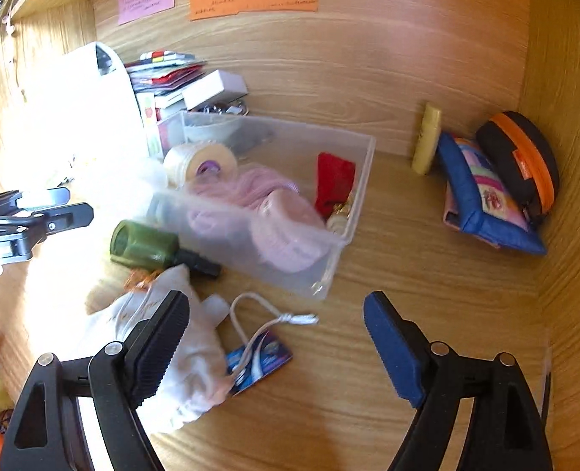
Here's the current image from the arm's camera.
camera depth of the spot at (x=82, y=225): 15 centimeters
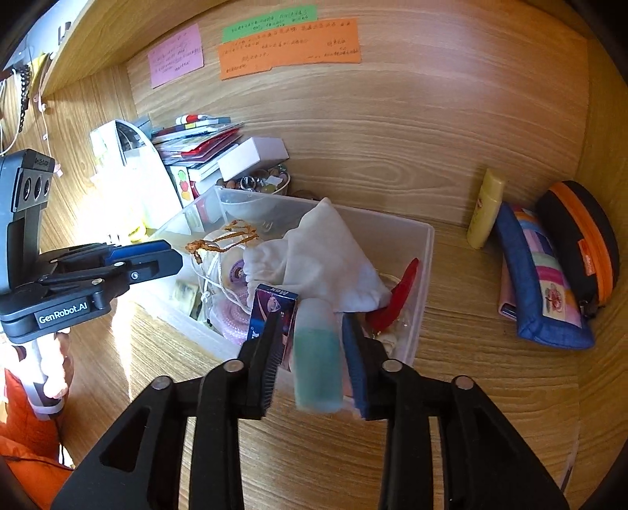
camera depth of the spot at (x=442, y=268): 25 centimeters
